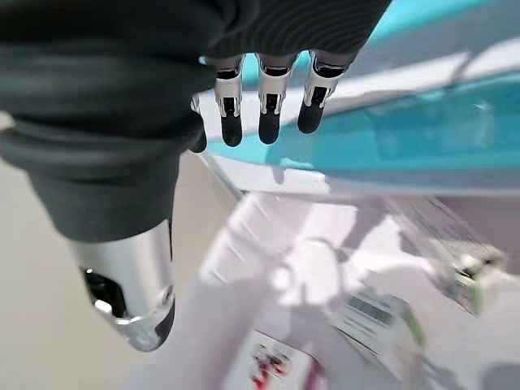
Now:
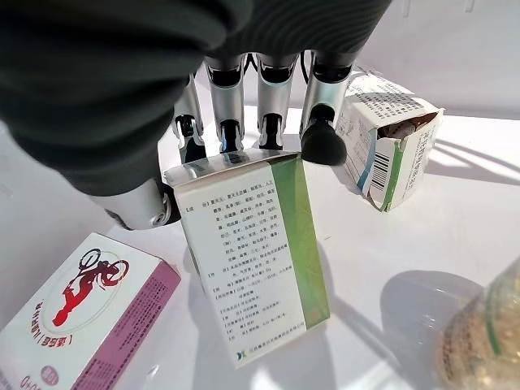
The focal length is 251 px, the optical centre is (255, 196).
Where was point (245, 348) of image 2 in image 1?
out of view
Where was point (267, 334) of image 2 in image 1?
out of view
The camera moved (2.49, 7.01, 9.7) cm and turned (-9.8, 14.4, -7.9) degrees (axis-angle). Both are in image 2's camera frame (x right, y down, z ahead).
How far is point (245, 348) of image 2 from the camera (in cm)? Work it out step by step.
Match in image 1: out of view, so can't triangulate
Depth ≈ 8.8 cm
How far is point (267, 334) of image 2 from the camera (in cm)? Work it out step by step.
Match in image 1: out of view, so can't triangulate
Depth ≈ 9.0 cm
